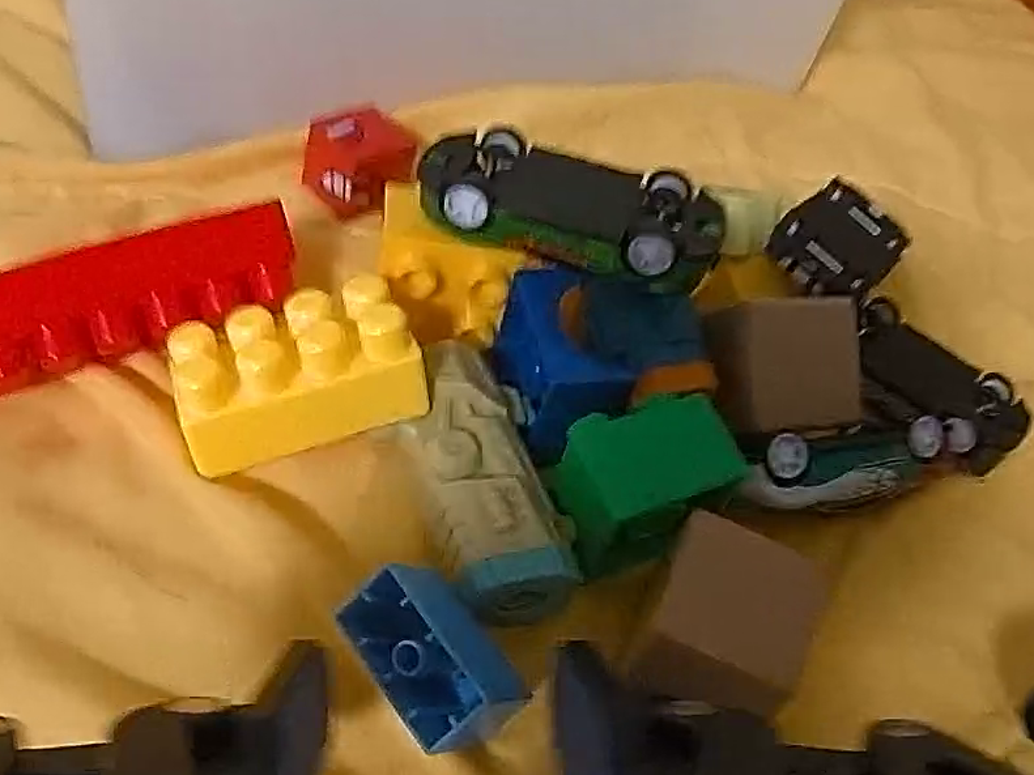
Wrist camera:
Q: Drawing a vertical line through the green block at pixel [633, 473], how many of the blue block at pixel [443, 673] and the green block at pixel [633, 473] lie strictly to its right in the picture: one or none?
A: None
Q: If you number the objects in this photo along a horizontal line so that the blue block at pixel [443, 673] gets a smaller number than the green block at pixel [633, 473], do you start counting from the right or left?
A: Left
